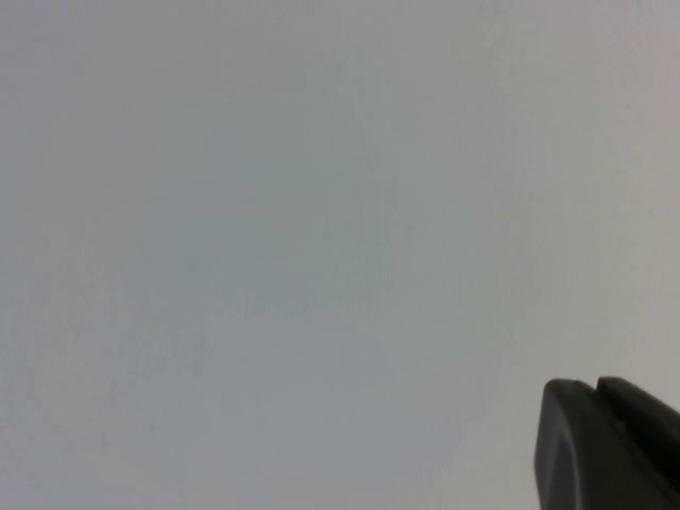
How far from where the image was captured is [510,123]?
1.259 feet

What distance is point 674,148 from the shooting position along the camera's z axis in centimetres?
38.1

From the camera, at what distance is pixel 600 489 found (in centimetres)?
7.6

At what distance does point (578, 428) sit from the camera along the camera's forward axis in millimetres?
92
